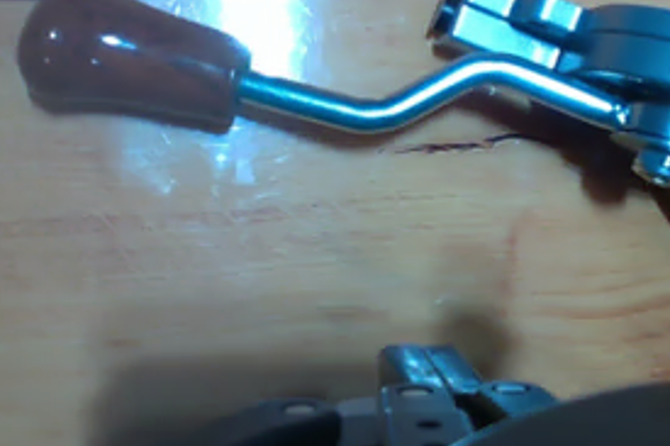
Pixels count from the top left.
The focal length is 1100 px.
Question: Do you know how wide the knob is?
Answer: about 3.6 centimeters

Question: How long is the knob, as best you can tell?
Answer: about 7.2 centimeters

